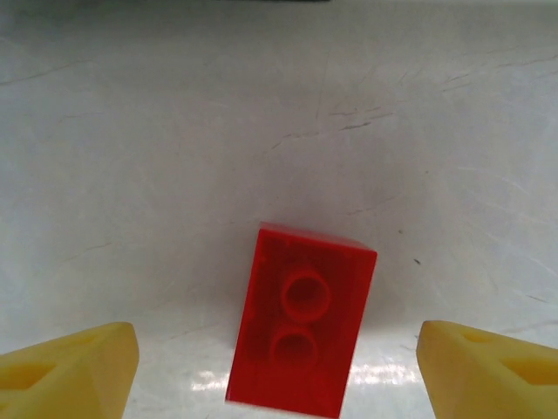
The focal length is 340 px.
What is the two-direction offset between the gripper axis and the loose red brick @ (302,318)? right 7 mm, then up 7 mm
